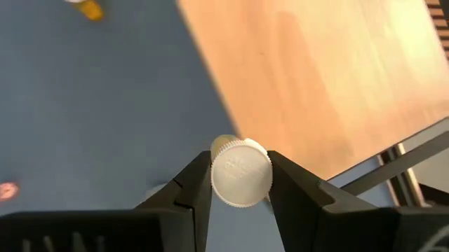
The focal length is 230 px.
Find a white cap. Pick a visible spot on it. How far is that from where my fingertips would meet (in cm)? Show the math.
Where the fingertips would meet: pixel (245, 163), depth ≈ 10.9 cm
White cap: pixel (242, 169), depth ≈ 9.1 cm
Forward = object depth − fingertip depth = 9.1 − 10.9 = -1.8 cm
Right of the fingertips ≈ -0.3 cm
Down from the fingertips ≈ -0.1 cm
Total distance = √(forward² + right² + down²) = √((-1.8)² + (-0.3)² + (-0.1)²) = 1.8 cm
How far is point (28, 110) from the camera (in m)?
0.30
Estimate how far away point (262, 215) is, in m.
0.34
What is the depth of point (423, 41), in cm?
19.7
